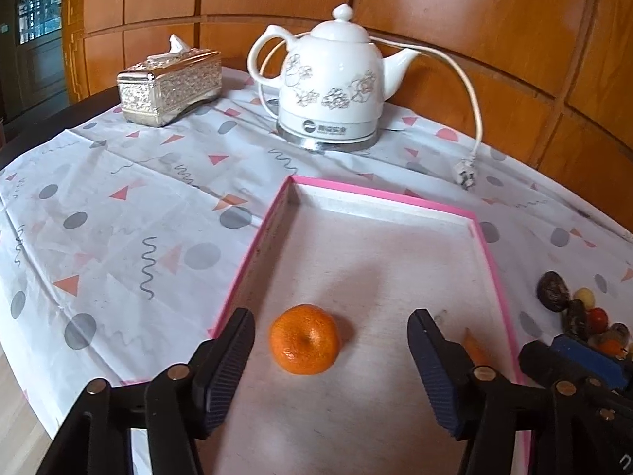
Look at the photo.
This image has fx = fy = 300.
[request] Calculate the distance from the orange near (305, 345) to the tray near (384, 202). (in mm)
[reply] 170 mm.
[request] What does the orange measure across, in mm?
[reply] 39 mm.
